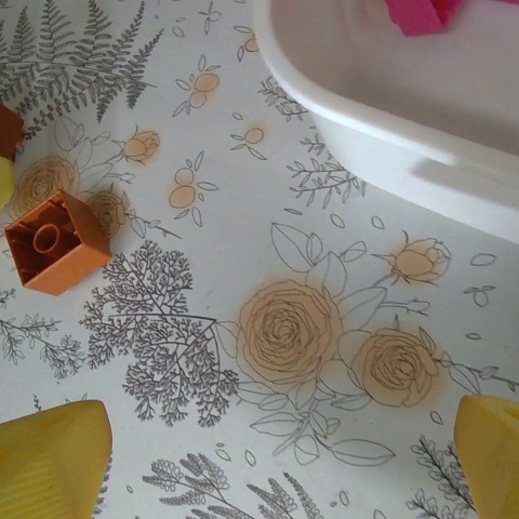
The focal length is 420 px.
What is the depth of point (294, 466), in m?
0.145
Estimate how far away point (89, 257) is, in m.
0.176
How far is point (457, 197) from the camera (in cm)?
12.5
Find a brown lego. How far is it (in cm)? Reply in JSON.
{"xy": [60, 243], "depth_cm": 17.3}
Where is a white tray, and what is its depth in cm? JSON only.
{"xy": [487, 121], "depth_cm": 16.1}
